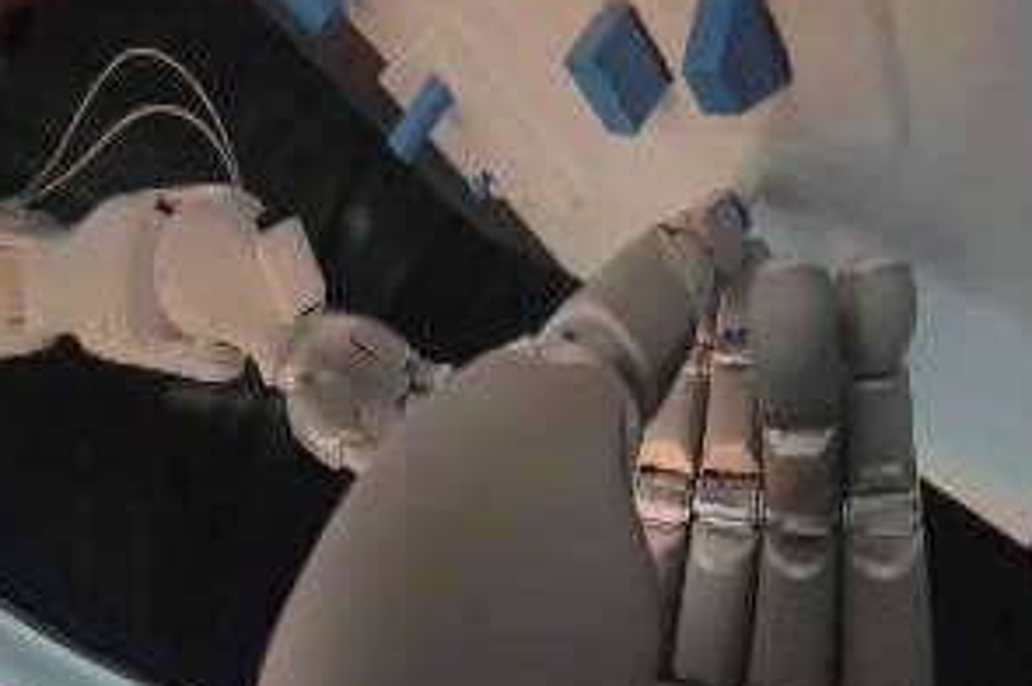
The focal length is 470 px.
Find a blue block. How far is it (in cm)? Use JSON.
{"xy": [732, 57], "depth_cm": 7.0}
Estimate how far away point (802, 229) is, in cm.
12.1
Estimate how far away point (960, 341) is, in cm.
10.1
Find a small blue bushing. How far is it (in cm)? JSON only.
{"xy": [617, 68], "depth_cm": 9.7}
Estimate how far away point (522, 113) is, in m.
0.198
